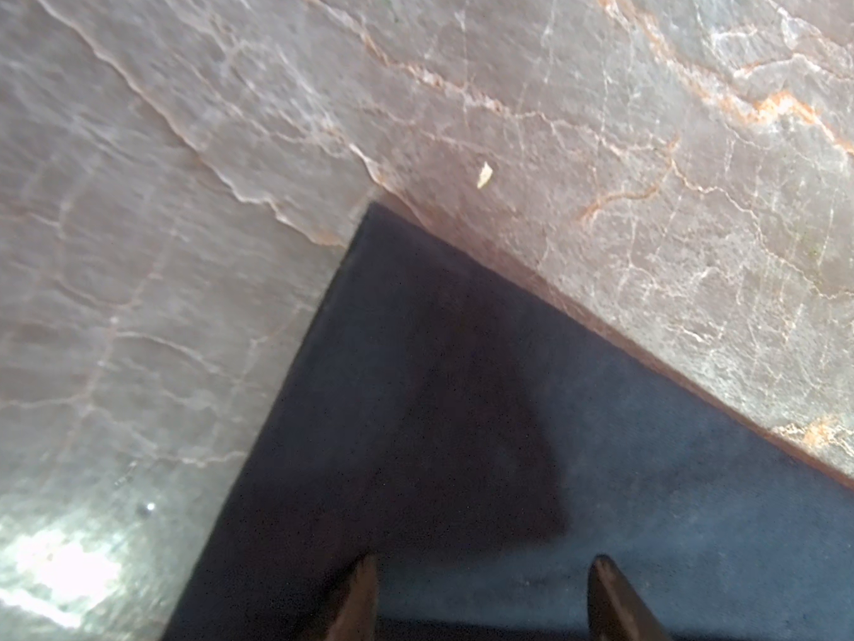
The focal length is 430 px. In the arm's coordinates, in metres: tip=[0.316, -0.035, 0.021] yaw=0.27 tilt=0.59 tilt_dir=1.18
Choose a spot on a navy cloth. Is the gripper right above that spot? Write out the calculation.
Navy cloth: pixel (471, 442)
Spot straight below the gripper: (460, 559)
Error right in the image ≈ 0.003 m
Error up in the image ≈ 0.027 m
Image right, in the arm's axes = (cos(yaw), sin(yaw)) = (cos(0.27), sin(0.27)) = (0.964, 0.267)
Image up, in the arm's axes = (-sin(yaw), cos(yaw)) = (-0.267, 0.964)
Move = error right × image right + error up × image up = 0.003 × (0.964, 0.267) + 0.027 × (-0.267, 0.964) = (-0.004, 0.027) m
New position = tip + move = (0.316, -0.035) + (-0.004, 0.027) = (0.312, -0.008) m
Distance to move = √((-0.004)² + 0.027²) = 0.027 m
Lined up (within 0.02 m)? 0.027 ≥ 0.02, so no
